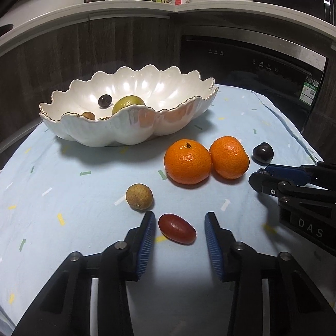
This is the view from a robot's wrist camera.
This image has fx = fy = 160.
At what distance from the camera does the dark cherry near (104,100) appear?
I'd say 267 millimetres.

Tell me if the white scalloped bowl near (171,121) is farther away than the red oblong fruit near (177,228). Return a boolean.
True

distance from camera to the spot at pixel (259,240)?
Estimated at 106 millimetres.

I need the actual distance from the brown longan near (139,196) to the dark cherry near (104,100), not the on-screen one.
231 millimetres or so.

